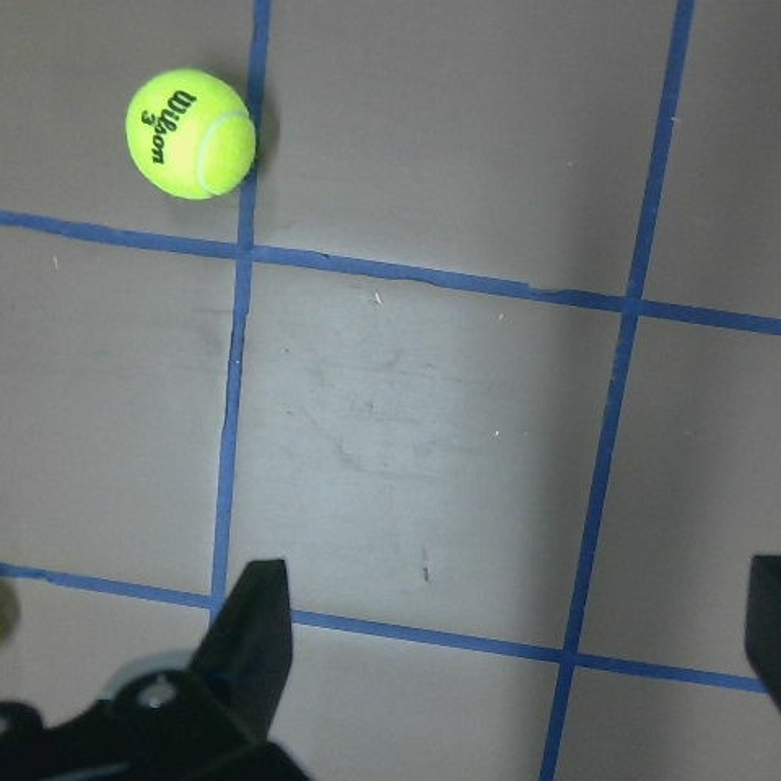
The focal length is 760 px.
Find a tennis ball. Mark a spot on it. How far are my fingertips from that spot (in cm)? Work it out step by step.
Where the fingertips would meet: at (517, 572), depth ≈ 15.9 cm
Tennis ball: at (191, 129), depth ≈ 39.1 cm
Forward = object depth − fingertip depth = 39.1 − 15.9 = 23.2 cm
Right of the fingertips ≈ -15.1 cm
Down from the fingertips ≈ -17.2 cm
Straight-line distance = √(forward² + right² + down²) = √(23.2² + (-15.1)² + (-17.2)²) = 32.6 cm
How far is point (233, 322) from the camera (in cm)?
47.2
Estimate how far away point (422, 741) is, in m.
0.523
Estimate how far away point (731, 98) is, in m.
0.432
